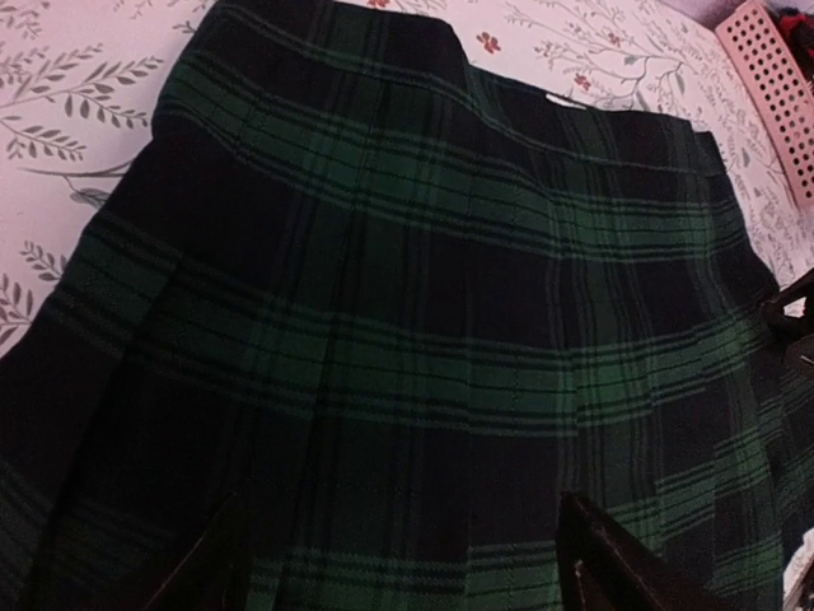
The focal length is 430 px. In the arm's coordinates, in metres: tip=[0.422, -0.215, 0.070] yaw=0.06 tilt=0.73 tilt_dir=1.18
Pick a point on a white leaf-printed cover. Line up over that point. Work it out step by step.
White leaf-printed cover: pixel (85, 64)
Spot straight below the gripper: (360, 484)
Gap right in the picture ~ -0.131 m
Gap up in the picture ~ 0.167 m
Picture right, in the arm's axes = (cos(yaw), sin(yaw)) = (cos(0.06), sin(0.06)) = (0.998, 0.060)
Picture up, in the arm's axes = (-sin(yaw), cos(yaw)) = (-0.060, 0.998)
Move = gap right * picture right + gap up * picture up = -0.131 * (0.998, 0.060) + 0.167 * (-0.060, 0.998) = (-0.141, 0.159) m
Target = tip + move = (0.422, -0.215) + (-0.141, 0.159) = (0.281, -0.056) m
Length of the move = sqrt((-0.141)**2 + 0.159**2) = 0.213 m
Lined up before the move (within 0.02 m)? 0.213 >= 0.02, so no
